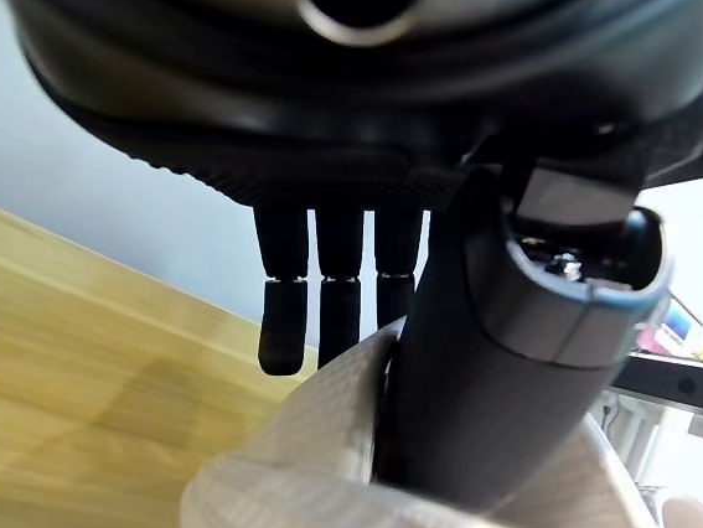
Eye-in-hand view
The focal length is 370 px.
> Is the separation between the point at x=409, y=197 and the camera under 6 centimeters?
no
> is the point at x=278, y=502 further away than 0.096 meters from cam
no
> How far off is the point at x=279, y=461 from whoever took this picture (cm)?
7 centimeters
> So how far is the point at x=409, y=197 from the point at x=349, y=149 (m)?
0.02 meters
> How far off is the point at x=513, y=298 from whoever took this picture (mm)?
51 millimeters
